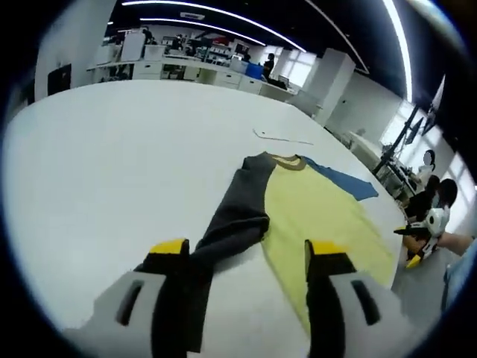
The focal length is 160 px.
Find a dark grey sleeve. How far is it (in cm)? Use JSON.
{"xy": [239, 224], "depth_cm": 16.9}
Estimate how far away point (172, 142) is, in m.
0.305
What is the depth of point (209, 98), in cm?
58.8
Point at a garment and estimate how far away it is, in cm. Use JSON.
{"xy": [279, 201], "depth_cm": 27.1}
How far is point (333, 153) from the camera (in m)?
0.623
